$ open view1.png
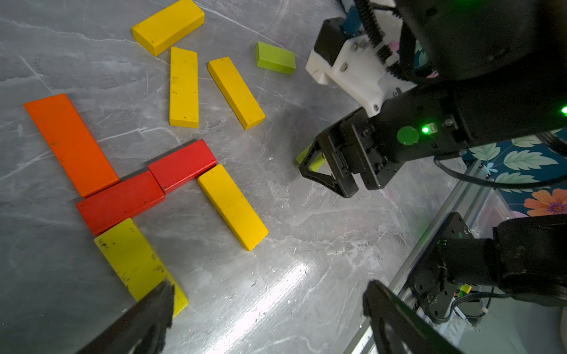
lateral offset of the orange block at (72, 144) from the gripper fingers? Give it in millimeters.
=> left: 175 mm
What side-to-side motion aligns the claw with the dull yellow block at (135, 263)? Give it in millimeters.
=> left: 117 mm
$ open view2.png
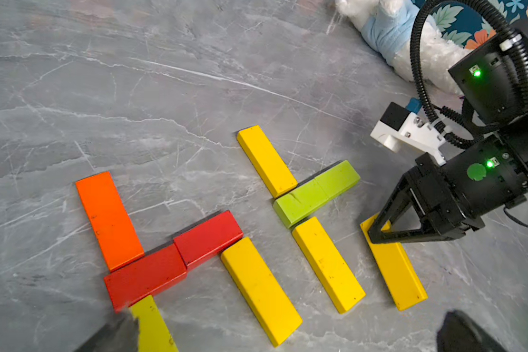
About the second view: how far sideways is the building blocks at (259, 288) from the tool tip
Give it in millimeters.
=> left: 33 mm
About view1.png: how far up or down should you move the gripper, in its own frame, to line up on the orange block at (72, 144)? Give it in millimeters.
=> up: 35 mm
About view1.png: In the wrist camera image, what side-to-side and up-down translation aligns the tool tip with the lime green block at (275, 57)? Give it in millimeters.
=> right: 3 mm, up: 105 mm
